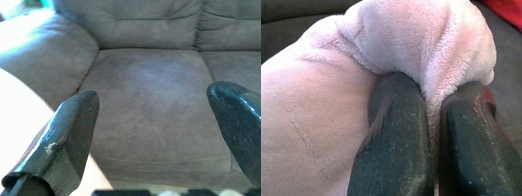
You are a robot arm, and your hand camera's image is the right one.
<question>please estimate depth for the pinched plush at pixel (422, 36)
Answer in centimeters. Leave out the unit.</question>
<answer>8.5</answer>
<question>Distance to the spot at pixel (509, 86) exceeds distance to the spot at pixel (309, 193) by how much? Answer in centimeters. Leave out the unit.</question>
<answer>64.7</answer>
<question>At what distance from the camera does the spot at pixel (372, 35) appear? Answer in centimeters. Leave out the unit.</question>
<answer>9.5</answer>
